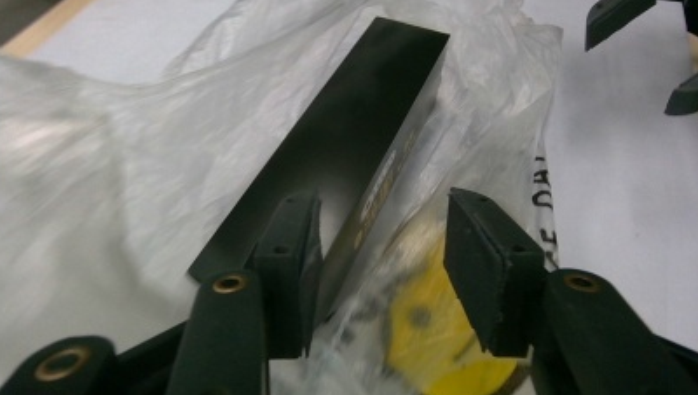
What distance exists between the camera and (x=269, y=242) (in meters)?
0.078

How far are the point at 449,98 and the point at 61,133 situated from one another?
10.49 inches

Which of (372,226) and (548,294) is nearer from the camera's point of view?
(548,294)

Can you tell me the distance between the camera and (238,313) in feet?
0.202

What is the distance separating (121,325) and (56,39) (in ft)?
0.885

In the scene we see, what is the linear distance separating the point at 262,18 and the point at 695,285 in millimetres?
347

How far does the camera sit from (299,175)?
16.9 centimetres

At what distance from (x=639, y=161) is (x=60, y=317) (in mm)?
343

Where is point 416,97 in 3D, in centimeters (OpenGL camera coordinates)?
(3.5, 5.2, -19.4)

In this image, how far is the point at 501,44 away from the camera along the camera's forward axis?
27.9cm

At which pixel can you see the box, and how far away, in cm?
(344, 144), 17.8 cm

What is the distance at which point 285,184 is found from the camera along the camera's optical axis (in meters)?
0.167

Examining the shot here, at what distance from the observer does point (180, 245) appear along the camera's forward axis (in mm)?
206

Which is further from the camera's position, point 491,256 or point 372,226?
point 372,226

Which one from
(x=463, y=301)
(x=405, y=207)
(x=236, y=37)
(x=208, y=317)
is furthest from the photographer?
(x=236, y=37)

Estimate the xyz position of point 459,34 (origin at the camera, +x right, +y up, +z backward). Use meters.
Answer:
(0.085, 0.125, -0.287)

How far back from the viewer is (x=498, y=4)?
0.306 metres

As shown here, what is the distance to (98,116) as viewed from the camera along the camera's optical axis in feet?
0.868
